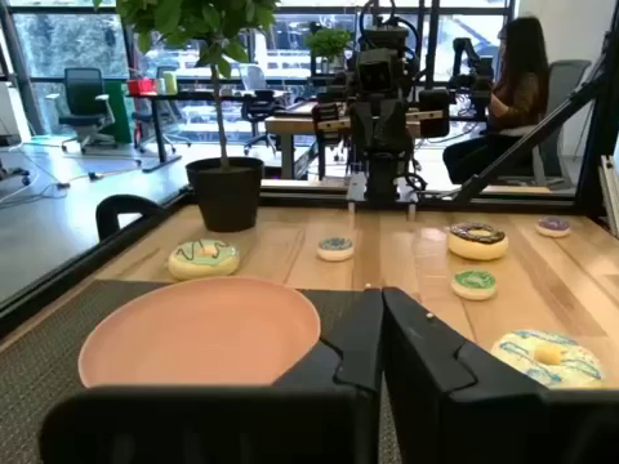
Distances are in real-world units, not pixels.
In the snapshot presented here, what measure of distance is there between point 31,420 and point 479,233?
20.03 inches

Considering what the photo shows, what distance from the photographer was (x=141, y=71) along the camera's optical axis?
4.359 meters

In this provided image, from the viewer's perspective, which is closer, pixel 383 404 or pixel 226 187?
pixel 383 404

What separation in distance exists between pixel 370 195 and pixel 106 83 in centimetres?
457.1

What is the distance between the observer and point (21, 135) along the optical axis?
14.915ft

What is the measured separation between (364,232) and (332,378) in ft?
1.918

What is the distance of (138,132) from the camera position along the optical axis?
15.181 feet

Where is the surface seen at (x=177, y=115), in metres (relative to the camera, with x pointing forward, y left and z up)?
(4.508, 1.367, 1.219)

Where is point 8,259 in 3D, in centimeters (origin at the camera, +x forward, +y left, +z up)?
(264.3, 179.0, -16.7)

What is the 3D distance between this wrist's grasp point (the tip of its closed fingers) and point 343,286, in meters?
0.379

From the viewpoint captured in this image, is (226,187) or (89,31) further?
(89,31)

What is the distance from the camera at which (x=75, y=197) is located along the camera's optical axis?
3.820m

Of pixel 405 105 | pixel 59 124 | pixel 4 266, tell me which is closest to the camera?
pixel 405 105

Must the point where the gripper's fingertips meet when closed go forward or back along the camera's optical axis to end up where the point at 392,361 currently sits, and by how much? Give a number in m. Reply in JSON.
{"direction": "back", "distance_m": 0.022}

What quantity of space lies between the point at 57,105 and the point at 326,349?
5.355 metres

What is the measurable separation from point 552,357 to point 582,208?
1.597 ft

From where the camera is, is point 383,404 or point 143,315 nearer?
point 383,404

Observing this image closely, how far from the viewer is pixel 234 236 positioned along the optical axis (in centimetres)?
64.5

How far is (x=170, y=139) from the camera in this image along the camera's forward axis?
4600 mm

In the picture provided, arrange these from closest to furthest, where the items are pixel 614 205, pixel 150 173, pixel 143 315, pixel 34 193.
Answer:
pixel 143 315, pixel 614 205, pixel 34 193, pixel 150 173

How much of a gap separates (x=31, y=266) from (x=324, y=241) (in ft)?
8.411

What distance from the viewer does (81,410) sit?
0.036 meters

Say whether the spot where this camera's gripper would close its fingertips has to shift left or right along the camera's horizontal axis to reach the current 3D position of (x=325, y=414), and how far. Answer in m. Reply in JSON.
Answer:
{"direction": "left", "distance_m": 0.019}

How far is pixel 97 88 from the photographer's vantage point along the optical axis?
14.518ft

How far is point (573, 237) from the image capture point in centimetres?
60.1

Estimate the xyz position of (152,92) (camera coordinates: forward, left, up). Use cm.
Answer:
(416.9, 149.5, 134.7)

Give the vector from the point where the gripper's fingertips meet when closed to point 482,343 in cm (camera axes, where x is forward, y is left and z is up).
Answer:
(26.6, -14.2, -8.4)
